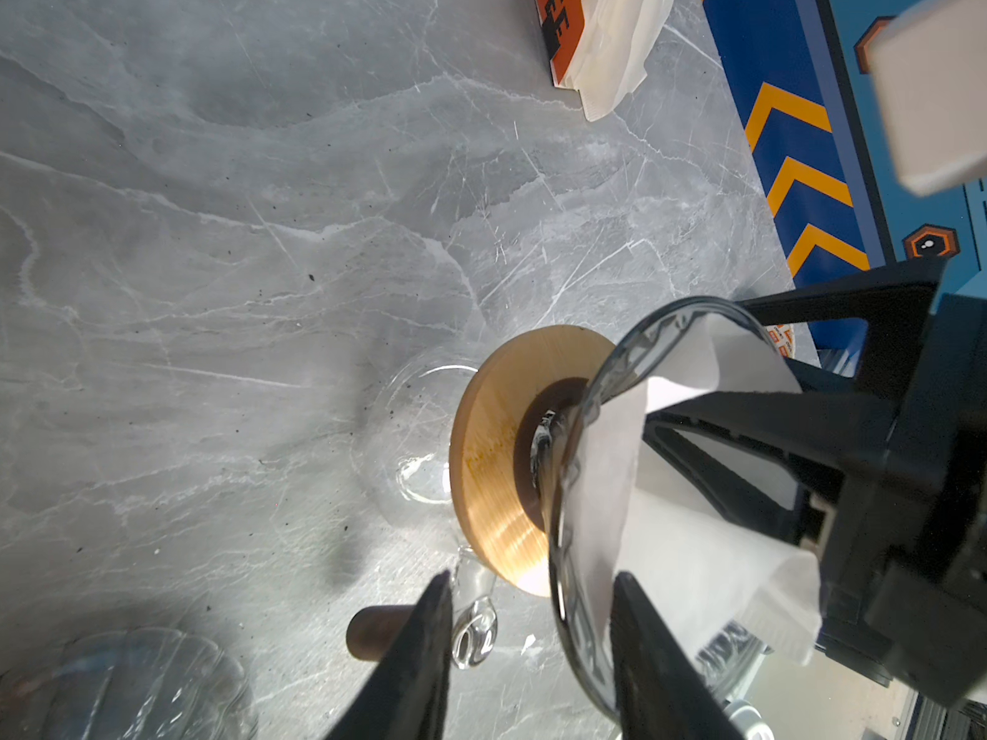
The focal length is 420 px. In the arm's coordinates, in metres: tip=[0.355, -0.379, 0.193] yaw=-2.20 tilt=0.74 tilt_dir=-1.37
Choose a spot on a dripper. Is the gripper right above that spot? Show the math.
Dripper: pixel (495, 458)
Where the gripper would land: (367, 467)
Offset right in the image ~ 0.019 m
Offset up in the image ~ 0.020 m
Image right, in the arm's axes = (cos(yaw), sin(yaw)) = (cos(-2.20), sin(-2.20)) = (-0.589, -0.808)
Image up, in the arm's axes = (-sin(yaw), cos(yaw)) = (0.808, -0.589)
Move = offset right * image right + offset up * image up = 0.019 * (-0.589, -0.808) + 0.020 * (0.808, -0.589) = (0.005, -0.027) m
Goal = tip + move = (0.355, -0.379) + (0.005, -0.027) = (0.360, -0.406) m
Distance to move = sqrt(0.005**2 + (-0.027)**2) = 0.027 m
Lined up (within 0.02 m)? 0.027 >= 0.02, so no
